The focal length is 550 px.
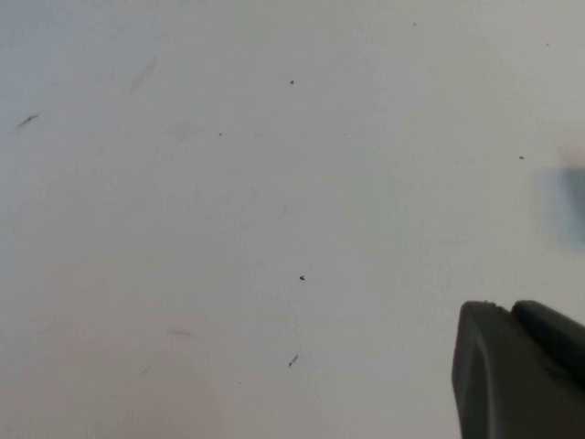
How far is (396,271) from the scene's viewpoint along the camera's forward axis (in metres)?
0.294

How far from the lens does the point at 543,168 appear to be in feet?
1.120

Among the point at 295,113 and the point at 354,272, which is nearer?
the point at 354,272

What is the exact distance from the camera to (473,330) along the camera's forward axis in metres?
0.097

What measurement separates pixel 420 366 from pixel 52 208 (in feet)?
0.820

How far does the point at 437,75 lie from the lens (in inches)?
17.10

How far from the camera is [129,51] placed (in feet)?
1.661

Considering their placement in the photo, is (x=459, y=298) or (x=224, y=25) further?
(x=224, y=25)

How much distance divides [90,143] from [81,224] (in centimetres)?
8.9

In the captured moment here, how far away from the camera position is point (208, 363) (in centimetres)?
26.5

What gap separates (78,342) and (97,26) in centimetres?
37.8

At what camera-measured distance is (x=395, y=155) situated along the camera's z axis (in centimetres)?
36.7

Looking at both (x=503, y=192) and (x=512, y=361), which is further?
(x=503, y=192)

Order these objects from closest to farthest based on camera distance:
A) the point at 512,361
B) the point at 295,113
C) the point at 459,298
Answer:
1. the point at 512,361
2. the point at 459,298
3. the point at 295,113

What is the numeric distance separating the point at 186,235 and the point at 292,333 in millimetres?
98

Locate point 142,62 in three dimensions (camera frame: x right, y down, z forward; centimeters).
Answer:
(-13.0, -14.5, 49.1)

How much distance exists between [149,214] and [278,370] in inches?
5.63

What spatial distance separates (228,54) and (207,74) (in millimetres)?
36

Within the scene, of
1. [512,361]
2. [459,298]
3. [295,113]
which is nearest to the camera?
[512,361]

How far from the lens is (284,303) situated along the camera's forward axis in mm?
286

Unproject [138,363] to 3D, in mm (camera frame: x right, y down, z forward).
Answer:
(-73, 66, 269)

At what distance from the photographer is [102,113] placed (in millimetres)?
436

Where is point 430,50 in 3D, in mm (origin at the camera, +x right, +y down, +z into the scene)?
(118, -147, 463)
